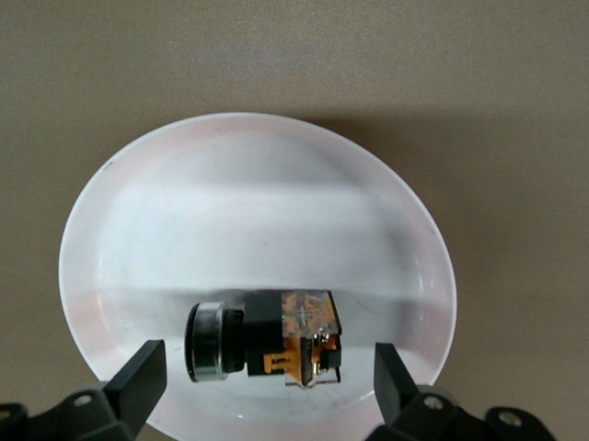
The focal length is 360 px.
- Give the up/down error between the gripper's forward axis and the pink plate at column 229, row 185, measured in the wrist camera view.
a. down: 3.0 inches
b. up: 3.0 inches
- b. up: 3.0 inches
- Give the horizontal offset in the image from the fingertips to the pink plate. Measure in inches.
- left: 0.8 inches
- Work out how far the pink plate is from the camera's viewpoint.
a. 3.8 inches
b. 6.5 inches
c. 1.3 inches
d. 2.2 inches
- b. 6.5 inches
